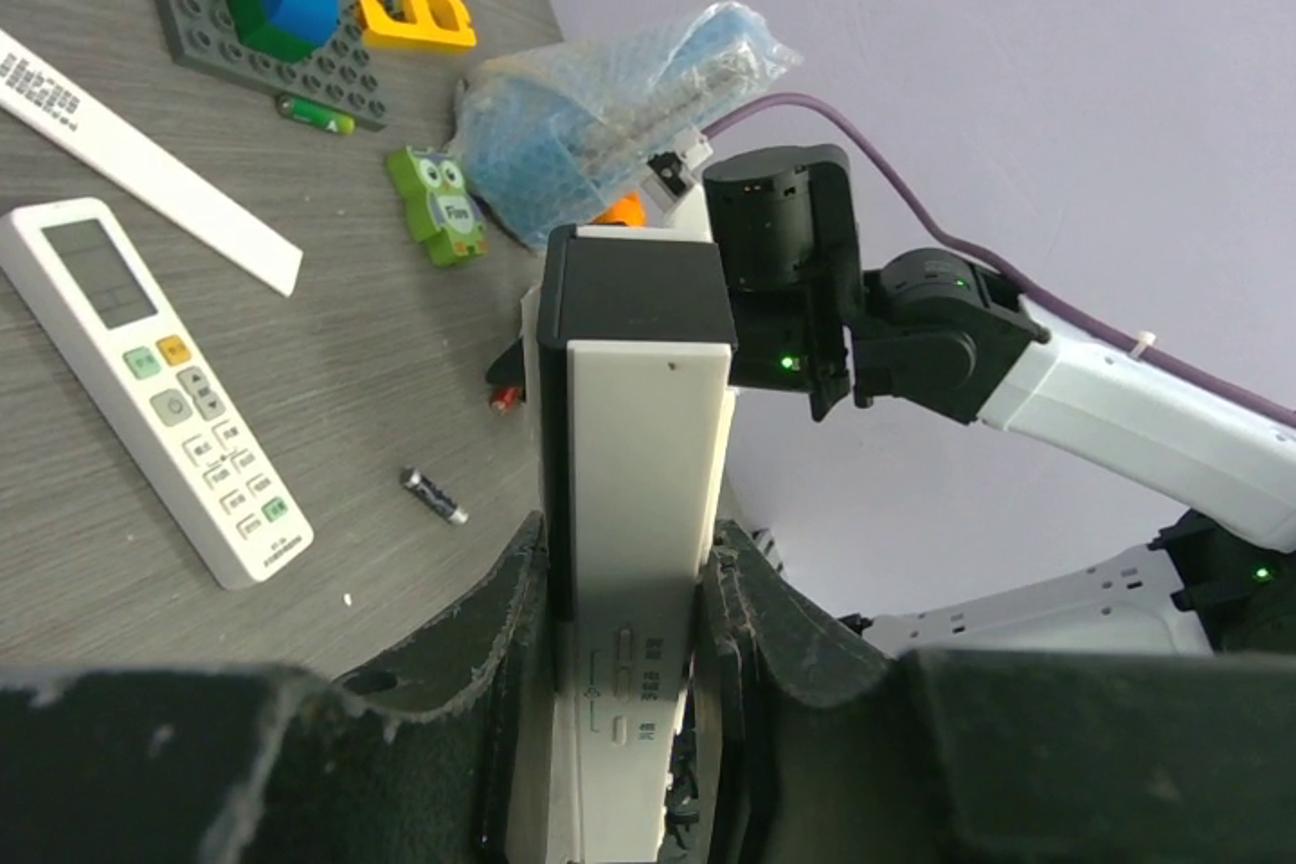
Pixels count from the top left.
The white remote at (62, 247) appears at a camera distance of 26.0 cm.
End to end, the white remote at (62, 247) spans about 14.9 cm.
